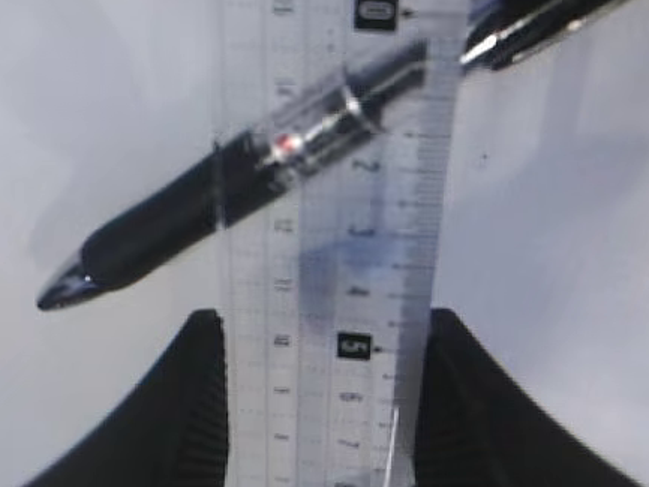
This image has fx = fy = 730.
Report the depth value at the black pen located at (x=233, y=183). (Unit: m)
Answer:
0.112 m
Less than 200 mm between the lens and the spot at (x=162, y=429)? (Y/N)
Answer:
Y
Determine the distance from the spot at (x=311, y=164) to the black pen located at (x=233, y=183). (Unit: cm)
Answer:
1.3 cm
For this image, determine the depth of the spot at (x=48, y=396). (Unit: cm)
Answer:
16.0 cm
